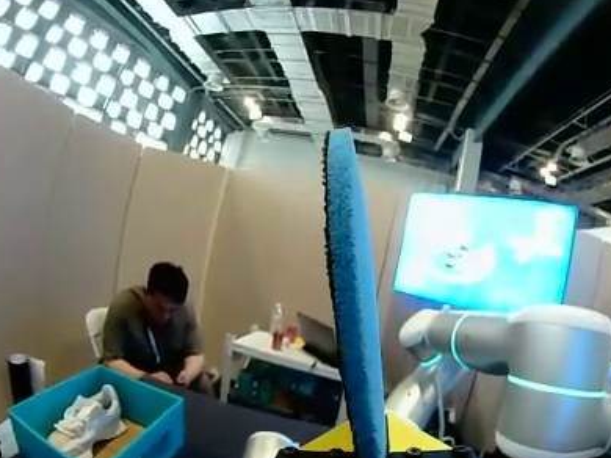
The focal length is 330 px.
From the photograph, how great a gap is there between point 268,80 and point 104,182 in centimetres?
522.5

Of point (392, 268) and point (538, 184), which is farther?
point (538, 184)

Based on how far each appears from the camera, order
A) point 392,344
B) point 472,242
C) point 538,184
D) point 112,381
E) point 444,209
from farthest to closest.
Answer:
point 538,184 → point 392,344 → point 444,209 → point 472,242 → point 112,381

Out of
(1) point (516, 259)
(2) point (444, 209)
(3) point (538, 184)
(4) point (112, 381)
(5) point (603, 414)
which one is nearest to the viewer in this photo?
(5) point (603, 414)

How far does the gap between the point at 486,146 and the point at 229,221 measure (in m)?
5.62

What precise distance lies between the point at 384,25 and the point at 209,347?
4112 millimetres

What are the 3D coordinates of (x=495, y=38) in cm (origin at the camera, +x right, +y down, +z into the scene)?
(241.6, -285.7, 356.6)

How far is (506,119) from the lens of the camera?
493.4 centimetres

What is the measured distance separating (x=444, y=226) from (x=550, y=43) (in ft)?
10.36

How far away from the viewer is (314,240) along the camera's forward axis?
2439 millimetres

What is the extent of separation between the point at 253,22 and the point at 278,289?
380.4 cm

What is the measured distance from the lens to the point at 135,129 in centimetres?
553.0

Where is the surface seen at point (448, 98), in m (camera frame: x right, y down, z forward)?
(2.549, -2.607, 5.566)

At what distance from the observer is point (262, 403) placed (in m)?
1.82

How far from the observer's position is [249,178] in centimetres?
272.3

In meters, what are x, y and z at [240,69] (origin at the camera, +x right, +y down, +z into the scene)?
(-1.460, -3.270, 6.196)

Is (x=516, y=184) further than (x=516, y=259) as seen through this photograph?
Yes

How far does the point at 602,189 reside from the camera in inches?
187.63

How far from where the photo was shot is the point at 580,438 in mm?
194

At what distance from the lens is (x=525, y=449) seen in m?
0.23

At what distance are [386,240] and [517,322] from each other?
2017mm

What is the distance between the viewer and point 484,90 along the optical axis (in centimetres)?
475.6

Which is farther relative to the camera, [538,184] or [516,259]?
[538,184]
